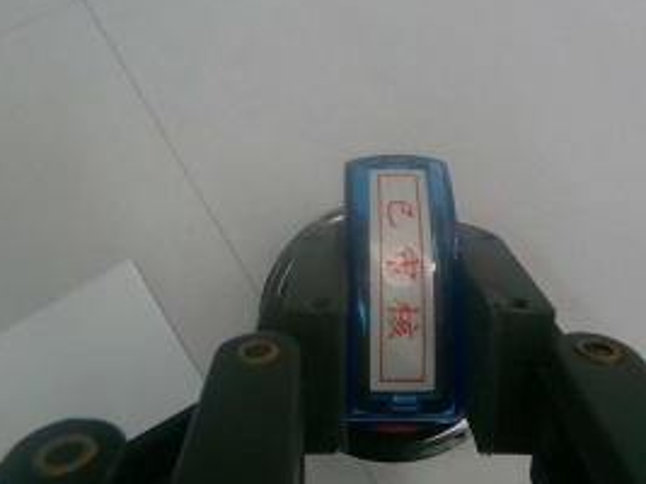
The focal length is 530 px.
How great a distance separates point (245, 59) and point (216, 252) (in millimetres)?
68

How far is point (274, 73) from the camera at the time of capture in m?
0.176

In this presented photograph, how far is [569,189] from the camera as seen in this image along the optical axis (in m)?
0.165

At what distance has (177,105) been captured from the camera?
0.561 feet

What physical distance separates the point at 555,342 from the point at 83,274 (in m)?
0.130

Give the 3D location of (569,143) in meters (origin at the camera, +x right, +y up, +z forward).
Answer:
(0.082, 0.033, 0.170)

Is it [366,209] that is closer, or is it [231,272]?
[366,209]

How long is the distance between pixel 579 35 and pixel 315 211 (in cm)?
11.7

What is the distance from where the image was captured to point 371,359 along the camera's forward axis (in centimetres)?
8.4

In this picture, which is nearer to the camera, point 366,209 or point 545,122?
point 366,209

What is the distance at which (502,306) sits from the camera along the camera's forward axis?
73 millimetres

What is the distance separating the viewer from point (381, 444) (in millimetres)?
121

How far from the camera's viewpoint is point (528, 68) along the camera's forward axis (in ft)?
0.587

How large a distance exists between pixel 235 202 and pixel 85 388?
0.216ft

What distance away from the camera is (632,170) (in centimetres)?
16.8

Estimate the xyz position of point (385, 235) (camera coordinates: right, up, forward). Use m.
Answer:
(0.011, 0.001, 0.089)

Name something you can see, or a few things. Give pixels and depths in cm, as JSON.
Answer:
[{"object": "blue stamp", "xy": [398, 296], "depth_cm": 8.6}]

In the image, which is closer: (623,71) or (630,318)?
(630,318)
